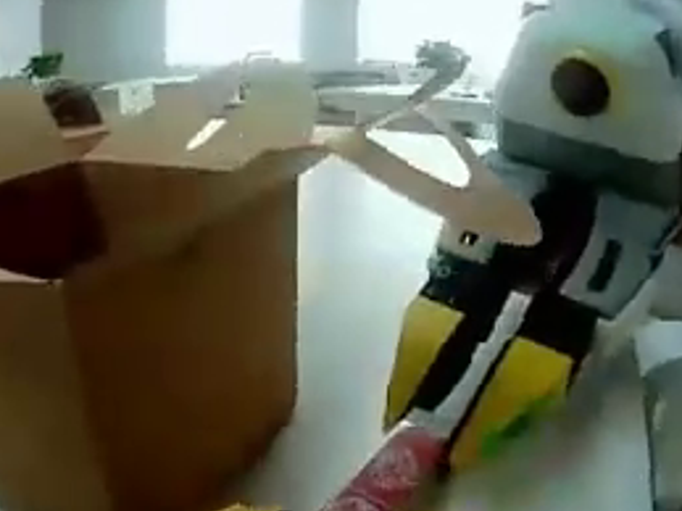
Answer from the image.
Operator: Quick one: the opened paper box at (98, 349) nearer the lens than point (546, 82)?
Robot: yes
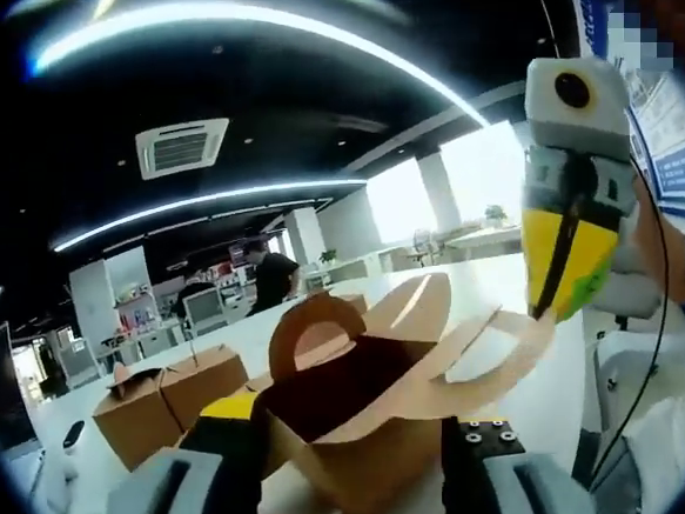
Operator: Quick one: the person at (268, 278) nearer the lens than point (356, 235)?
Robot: yes
